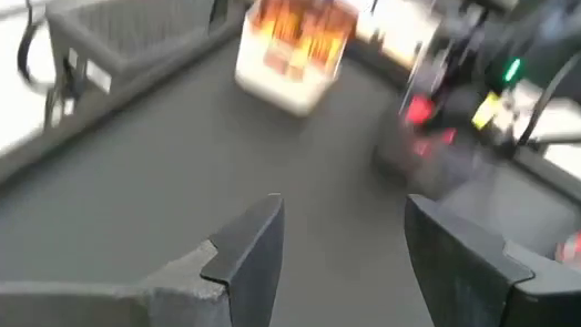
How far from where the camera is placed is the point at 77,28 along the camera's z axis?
0.834 meters

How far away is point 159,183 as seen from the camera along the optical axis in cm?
37.3

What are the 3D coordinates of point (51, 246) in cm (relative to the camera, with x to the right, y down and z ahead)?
(-19.6, 6.8, 30.5)

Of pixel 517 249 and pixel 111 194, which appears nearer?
pixel 517 249

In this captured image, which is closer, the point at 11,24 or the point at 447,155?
the point at 447,155

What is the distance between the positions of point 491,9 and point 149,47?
0.833 m

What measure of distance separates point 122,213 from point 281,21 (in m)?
0.297

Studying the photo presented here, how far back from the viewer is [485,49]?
1.252 feet

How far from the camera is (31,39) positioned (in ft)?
3.739

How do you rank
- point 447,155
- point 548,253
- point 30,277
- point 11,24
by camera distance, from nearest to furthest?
1. point 30,277
2. point 447,155
3. point 548,253
4. point 11,24

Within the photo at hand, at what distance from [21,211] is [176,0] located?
0.890m

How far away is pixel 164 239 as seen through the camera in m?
0.341

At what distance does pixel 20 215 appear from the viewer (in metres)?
0.311

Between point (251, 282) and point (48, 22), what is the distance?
40.53 inches

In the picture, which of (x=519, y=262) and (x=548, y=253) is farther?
(x=548, y=253)

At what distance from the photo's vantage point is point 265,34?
0.472m

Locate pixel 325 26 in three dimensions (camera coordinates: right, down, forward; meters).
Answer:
(0.046, -0.180, 0.463)

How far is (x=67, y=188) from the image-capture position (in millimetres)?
337

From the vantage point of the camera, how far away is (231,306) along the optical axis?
0.195 ft

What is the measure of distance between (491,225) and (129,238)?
1.583 ft

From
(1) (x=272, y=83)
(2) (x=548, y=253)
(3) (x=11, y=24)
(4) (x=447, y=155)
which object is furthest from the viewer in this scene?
(3) (x=11, y=24)

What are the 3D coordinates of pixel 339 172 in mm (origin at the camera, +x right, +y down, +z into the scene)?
(66, 12, 474)

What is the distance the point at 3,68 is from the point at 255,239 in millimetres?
1688
